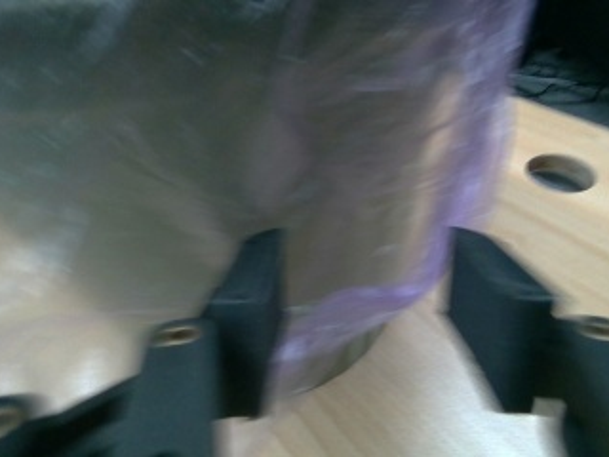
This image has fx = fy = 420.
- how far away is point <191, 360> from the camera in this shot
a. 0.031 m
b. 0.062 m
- b. 0.062 m
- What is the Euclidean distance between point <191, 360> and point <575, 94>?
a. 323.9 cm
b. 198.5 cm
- b. 198.5 cm
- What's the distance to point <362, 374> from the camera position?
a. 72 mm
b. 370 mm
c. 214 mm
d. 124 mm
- c. 214 mm
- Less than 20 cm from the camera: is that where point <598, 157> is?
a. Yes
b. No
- b. No
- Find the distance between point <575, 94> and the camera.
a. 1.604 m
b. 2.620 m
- a. 1.604 m
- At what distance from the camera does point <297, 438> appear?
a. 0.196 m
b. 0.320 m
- a. 0.196 m
